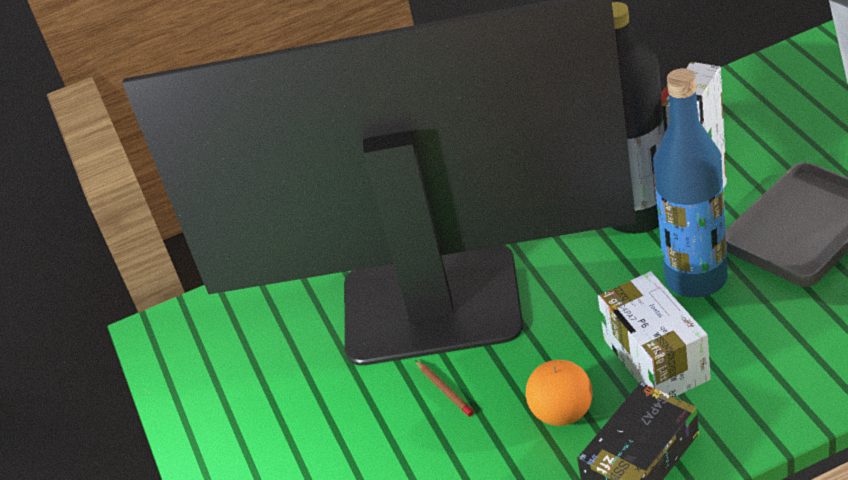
Tell me the distance from the viewpoint to the pen at column 445, row 389. Answer: 5.3 ft
Based on this photo, what's the distance between the pen at column 445, row 389 and the box at column 655, row 336? Answer: 0.8 ft
distance from camera to the box at column 655, row 336? Answer: 5.1 ft
Kindly provide the distance between the spot at pixel column 753, row 69 and the tray at column 795, row 226. Answer: 1.1 ft
